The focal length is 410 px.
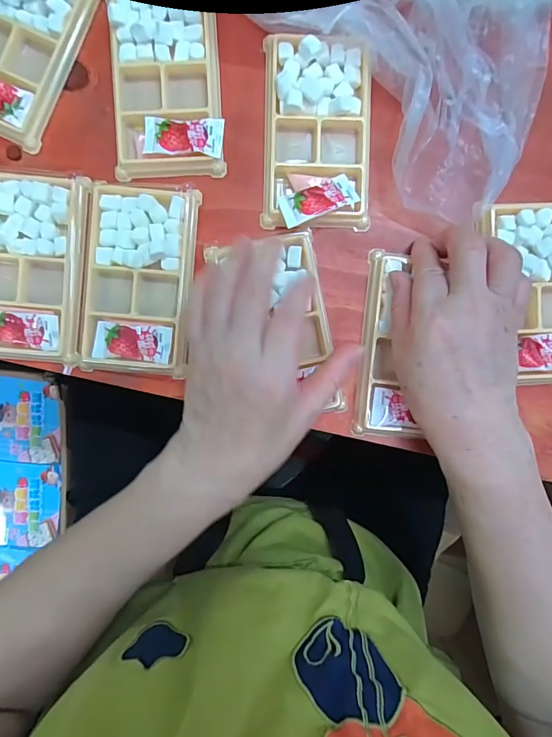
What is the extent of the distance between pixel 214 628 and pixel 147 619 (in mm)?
55

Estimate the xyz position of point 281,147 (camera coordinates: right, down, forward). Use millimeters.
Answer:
(10, -362, 678)

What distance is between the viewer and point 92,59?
1.000ft

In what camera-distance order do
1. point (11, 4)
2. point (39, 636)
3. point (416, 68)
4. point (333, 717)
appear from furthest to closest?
point (11, 4) → point (416, 68) → point (39, 636) → point (333, 717)

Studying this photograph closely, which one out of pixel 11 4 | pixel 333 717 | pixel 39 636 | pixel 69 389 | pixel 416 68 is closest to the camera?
pixel 333 717

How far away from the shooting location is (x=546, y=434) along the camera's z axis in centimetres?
32.0

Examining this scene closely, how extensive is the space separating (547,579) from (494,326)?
0.535ft

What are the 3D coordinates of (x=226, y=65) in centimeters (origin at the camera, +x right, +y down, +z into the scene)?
(-3.7, -22.6, 31.0)

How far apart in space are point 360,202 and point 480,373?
0.146 metres

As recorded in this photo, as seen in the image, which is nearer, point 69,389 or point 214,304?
point 214,304

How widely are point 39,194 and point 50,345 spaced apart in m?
0.107

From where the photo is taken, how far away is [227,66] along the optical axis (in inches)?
12.20

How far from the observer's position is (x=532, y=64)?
288 millimetres

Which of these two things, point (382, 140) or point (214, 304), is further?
point (382, 140)

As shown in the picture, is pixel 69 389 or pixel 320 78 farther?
pixel 69 389

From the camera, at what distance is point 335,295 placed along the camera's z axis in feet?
1.036

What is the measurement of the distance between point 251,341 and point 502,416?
0.160m

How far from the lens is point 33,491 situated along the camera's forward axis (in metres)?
0.704

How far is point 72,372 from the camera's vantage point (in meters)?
0.313

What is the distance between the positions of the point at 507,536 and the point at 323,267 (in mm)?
219

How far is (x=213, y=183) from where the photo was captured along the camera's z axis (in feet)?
1.021

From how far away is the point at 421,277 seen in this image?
27.7cm

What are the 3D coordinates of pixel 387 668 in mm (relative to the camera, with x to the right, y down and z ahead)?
(67, 179, 248)
